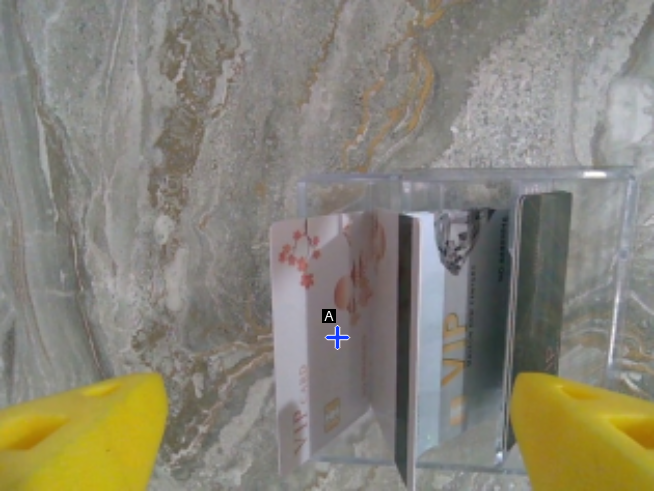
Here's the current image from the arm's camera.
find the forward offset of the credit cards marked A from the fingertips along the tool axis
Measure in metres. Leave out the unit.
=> 0.050
